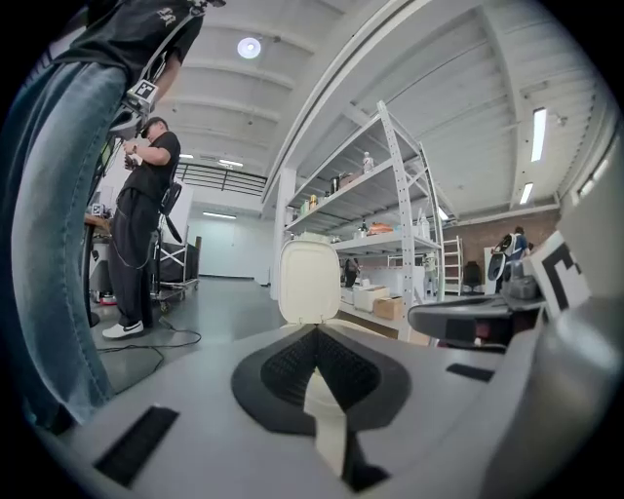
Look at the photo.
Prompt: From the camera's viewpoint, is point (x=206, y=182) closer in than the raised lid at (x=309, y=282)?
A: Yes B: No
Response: B

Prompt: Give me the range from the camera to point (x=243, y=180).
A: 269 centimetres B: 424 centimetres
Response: B

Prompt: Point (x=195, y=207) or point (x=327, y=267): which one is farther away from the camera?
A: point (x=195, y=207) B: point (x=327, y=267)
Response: A

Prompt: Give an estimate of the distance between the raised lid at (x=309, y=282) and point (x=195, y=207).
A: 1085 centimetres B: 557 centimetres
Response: B

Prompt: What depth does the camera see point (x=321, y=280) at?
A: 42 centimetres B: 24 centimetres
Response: A

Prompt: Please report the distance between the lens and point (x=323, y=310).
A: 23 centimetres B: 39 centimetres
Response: B

